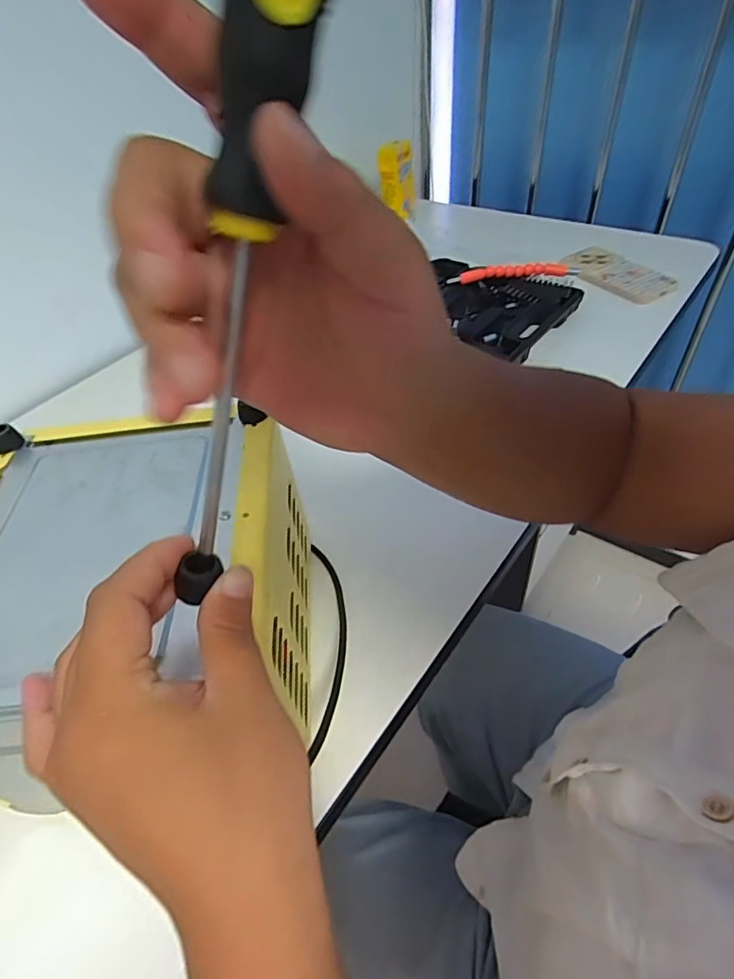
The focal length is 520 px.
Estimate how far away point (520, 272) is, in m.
0.70
